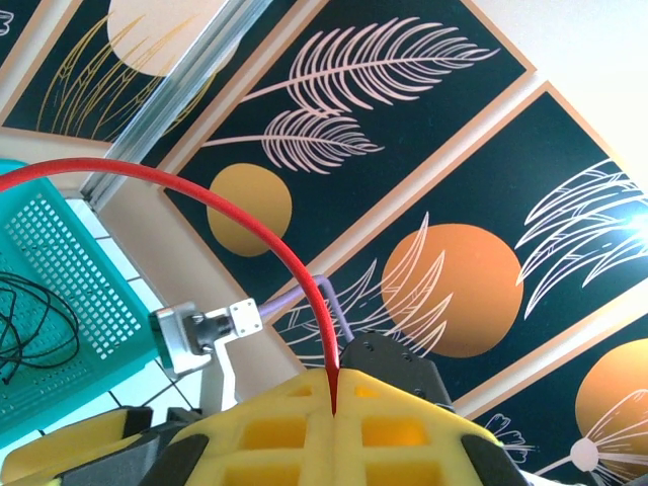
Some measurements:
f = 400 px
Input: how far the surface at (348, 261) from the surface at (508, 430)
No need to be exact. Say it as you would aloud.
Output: Forty centimetres.
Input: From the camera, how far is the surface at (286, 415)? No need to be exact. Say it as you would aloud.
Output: Seven centimetres.
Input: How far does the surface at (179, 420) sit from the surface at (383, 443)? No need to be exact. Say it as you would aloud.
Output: Eighteen centimetres.
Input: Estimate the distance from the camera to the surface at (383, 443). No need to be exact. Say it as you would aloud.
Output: Seven centimetres.
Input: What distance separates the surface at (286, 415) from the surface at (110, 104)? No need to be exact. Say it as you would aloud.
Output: Seventy-seven centimetres.
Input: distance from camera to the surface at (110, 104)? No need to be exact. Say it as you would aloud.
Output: Sixty-nine centimetres.
